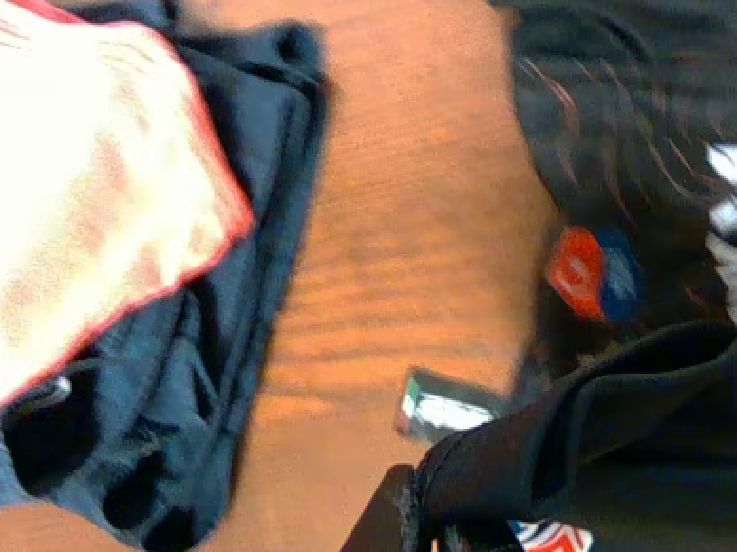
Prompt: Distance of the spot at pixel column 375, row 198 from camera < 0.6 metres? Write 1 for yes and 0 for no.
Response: 1

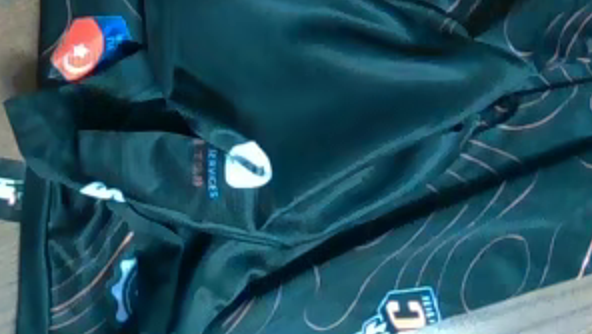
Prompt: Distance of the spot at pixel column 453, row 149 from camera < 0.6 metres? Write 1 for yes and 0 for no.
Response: 1

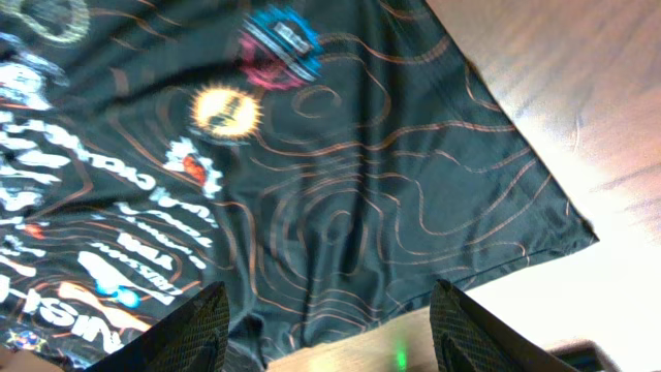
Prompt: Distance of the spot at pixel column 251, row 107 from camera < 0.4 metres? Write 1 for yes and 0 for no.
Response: 1

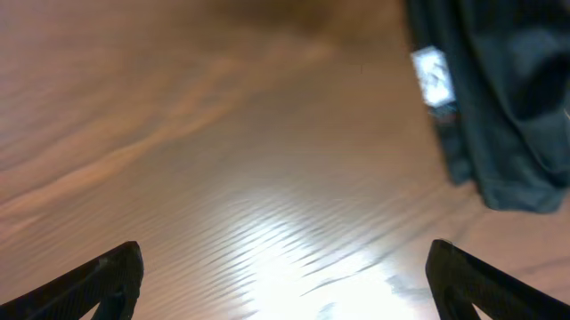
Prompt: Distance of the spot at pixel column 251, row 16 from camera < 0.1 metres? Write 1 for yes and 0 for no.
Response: 0

